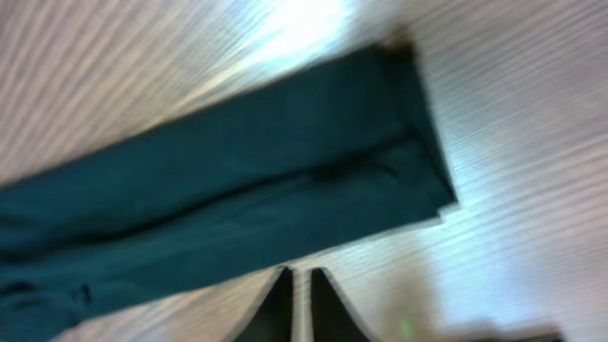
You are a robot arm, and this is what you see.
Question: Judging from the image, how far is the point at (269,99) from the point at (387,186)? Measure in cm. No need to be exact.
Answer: Straight line: 11 cm.

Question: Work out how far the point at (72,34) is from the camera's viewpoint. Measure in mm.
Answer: 216 mm from the camera.

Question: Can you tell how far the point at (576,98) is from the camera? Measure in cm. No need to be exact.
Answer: Looks like 18 cm.

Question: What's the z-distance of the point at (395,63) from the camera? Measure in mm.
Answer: Estimated at 190 mm.

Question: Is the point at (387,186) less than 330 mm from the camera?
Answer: yep

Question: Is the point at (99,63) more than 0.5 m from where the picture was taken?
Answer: nope

